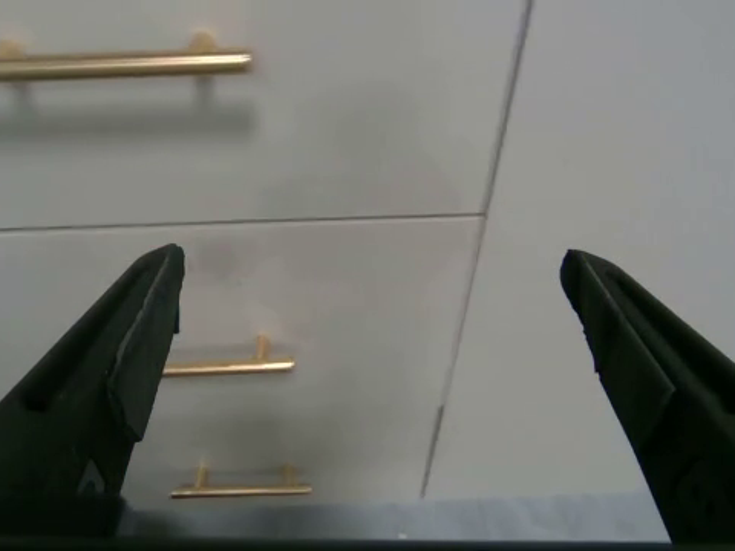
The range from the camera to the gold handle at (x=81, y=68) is 0.210 metres.
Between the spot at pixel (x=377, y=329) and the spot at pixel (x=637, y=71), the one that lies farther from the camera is the spot at pixel (x=377, y=329).
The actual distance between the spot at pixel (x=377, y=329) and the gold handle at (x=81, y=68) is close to 0.270 metres.
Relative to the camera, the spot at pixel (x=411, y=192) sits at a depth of 0.312 metres.
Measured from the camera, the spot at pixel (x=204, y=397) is 0.441 metres away.
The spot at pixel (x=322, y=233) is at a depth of 0.325 metres.
